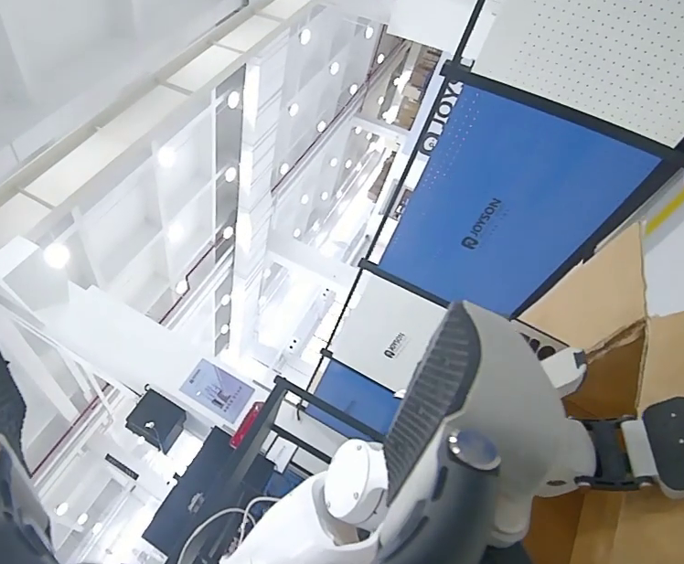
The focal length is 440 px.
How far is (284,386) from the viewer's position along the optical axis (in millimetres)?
1141

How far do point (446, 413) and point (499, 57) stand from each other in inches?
97.30

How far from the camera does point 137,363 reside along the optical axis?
4148 mm

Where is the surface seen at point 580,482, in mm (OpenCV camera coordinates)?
(152, 133, 320)

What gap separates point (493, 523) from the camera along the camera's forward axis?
8.4 cm

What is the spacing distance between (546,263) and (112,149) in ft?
12.40

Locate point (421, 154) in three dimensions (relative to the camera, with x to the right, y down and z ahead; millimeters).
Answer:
(436, -682, 2684)

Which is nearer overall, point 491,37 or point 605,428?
point 605,428

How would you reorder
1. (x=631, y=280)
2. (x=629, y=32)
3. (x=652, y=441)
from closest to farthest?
(x=652, y=441) < (x=631, y=280) < (x=629, y=32)

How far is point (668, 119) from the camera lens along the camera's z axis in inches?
86.26

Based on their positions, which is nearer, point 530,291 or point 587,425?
point 587,425

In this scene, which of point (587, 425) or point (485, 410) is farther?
point (587, 425)

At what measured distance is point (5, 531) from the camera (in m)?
0.06

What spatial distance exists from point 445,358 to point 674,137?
264.8 centimetres

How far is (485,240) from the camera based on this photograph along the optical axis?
294.9cm

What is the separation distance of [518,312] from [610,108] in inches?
56.02

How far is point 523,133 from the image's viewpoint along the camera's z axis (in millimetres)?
2429

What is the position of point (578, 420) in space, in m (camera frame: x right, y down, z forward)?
(0.162, 0.100, 0.346)

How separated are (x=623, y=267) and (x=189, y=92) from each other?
4.91 metres

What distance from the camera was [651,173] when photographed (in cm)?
237.5

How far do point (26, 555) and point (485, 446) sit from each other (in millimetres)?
74

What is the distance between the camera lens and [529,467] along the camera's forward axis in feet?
0.28

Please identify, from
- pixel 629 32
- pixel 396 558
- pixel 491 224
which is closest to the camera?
pixel 396 558
